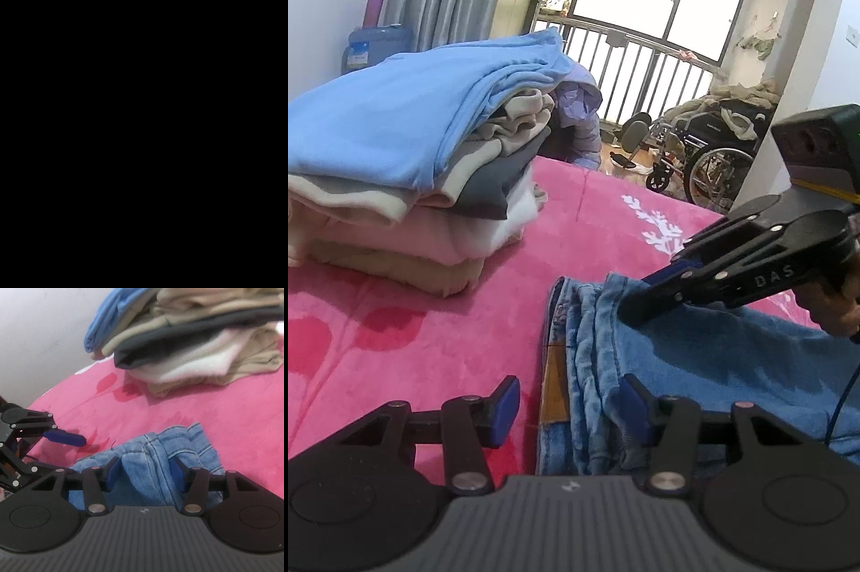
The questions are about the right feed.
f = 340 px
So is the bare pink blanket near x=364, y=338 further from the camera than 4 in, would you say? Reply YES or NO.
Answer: YES
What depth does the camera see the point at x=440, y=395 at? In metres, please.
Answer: 0.179 m
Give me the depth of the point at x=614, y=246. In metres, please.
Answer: 0.360 m
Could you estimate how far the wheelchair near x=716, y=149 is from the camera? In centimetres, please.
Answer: 163.5 cm
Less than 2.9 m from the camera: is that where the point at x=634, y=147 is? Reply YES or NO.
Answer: YES
